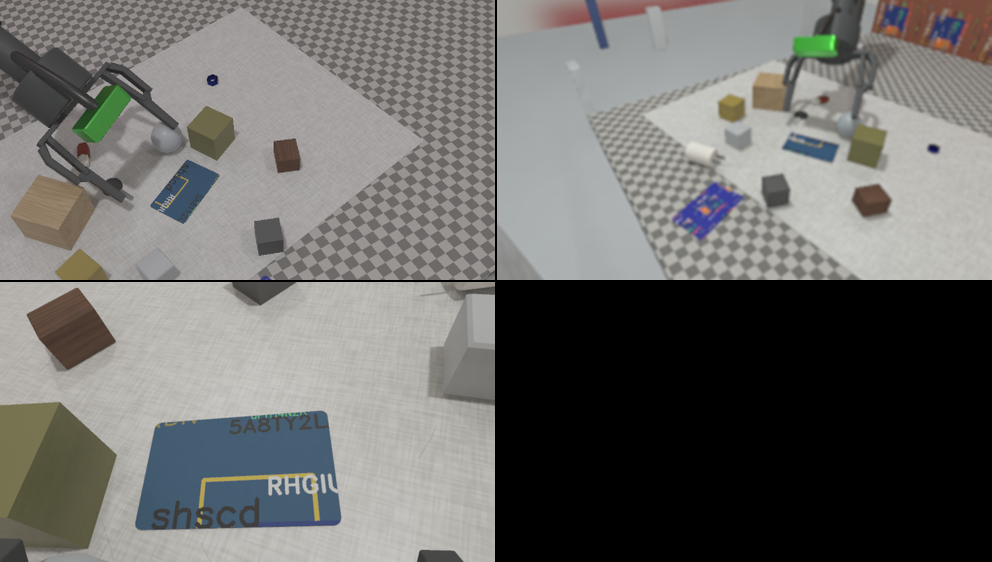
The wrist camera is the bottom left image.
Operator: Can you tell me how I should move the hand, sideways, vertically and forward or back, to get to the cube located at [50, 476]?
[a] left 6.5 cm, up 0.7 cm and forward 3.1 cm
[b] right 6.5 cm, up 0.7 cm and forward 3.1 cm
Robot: a
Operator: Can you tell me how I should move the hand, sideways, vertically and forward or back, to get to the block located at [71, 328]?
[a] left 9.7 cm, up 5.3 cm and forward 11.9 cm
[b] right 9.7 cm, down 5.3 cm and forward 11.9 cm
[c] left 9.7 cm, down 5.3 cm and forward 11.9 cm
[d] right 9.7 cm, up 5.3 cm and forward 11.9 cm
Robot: a
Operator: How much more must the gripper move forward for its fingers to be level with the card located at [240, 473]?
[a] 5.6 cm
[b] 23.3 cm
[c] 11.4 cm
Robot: a
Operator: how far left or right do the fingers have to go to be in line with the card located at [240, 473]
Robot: right 0.3 cm
